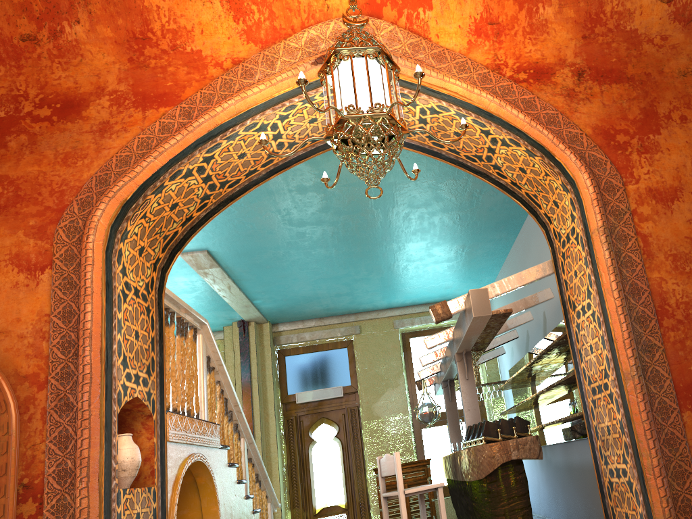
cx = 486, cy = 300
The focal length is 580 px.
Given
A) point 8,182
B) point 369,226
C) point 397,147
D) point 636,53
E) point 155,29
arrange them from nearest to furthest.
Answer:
point 397,147 → point 8,182 → point 155,29 → point 636,53 → point 369,226

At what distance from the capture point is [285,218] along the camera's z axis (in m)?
7.28

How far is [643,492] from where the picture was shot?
4.20 m

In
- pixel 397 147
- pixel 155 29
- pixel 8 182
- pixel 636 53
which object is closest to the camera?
pixel 397 147

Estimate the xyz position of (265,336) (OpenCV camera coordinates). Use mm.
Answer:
(-4300, 709, 11306)

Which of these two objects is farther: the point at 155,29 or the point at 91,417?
the point at 155,29

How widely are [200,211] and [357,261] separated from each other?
160 inches

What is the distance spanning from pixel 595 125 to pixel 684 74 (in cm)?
103

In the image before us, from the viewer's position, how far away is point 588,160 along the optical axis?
4747 millimetres

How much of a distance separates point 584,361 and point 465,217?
3.77m

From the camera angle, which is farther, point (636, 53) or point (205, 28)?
point (636, 53)

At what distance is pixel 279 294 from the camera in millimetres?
9998

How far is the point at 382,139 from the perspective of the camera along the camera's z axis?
3603mm

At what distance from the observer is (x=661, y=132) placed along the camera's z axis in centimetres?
495

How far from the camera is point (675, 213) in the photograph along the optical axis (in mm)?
4742

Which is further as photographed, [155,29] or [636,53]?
[636,53]

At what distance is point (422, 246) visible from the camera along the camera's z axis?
29.6ft

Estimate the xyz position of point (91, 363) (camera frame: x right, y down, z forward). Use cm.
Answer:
(-255, 41, 375)

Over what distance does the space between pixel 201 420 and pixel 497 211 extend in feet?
15.2

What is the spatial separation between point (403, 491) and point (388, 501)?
5.36 m

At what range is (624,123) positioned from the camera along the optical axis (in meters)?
4.92

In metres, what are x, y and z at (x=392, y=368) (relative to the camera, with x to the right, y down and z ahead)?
(-1.88, 1.39, 11.83)

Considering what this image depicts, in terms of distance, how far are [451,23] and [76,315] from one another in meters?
3.55
